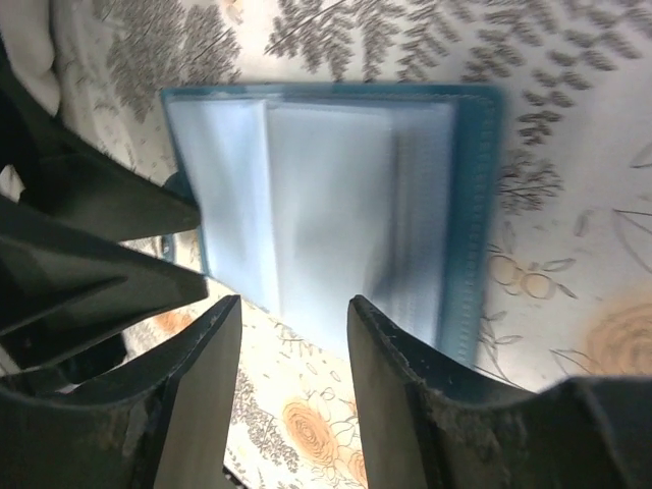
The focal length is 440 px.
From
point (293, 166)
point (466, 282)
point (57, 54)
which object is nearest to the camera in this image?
point (466, 282)

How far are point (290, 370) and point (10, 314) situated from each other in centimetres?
13.1

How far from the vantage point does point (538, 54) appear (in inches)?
4.47

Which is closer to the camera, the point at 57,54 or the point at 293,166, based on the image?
the point at 293,166

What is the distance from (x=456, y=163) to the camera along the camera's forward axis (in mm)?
133

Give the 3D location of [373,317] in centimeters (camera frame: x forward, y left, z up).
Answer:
(11.7, -1.2, -1.9)

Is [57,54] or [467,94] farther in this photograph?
[57,54]

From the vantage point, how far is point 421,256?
15.2 centimetres

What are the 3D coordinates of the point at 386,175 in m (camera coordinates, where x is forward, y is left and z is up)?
(0.149, -0.020, 0.023)

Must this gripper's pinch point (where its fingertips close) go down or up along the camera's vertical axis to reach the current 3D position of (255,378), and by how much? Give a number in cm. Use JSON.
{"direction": "down", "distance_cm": 6.0}

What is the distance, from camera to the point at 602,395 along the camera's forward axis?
0.110ft

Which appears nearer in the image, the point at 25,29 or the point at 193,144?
the point at 193,144

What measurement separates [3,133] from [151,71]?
0.258 ft

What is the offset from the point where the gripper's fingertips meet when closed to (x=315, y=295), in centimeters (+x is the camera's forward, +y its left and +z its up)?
(4.5, -0.6, -0.3)

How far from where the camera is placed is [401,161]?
0.144m

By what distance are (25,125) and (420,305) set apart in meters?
0.178

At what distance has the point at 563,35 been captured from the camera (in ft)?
0.357

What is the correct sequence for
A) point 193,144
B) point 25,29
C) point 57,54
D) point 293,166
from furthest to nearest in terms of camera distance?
point 57,54
point 25,29
point 193,144
point 293,166

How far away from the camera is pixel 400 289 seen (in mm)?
162

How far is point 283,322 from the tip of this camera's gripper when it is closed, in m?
0.073

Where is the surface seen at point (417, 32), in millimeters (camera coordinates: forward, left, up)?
(131, -26, 62)

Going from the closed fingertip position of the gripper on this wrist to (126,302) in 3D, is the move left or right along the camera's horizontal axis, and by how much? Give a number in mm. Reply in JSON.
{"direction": "left", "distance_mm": 70}

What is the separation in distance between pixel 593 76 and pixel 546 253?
1.84 inches

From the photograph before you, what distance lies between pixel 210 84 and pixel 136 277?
93 mm

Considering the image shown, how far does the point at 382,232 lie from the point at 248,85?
0.085 meters

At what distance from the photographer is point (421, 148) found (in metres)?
0.138

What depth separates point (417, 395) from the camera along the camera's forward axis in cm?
6.8
